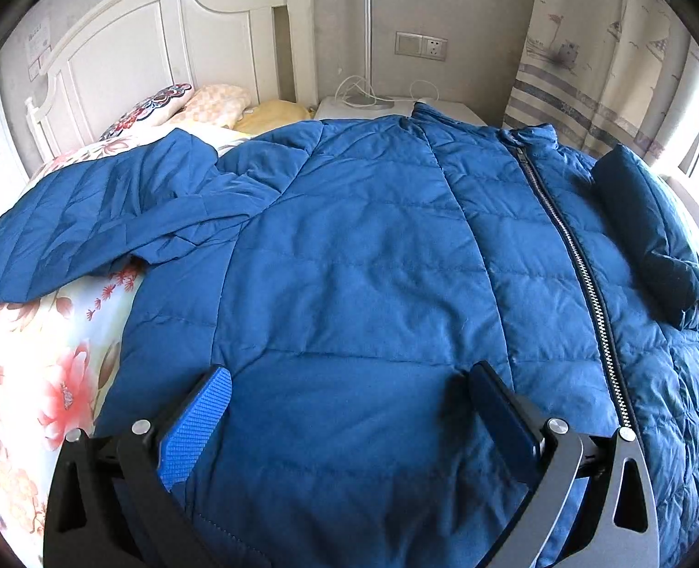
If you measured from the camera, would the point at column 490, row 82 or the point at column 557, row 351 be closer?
point at column 557, row 351

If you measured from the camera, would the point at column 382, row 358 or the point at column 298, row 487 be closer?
point at column 298, row 487

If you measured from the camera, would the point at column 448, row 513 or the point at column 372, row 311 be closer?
point at column 448, row 513

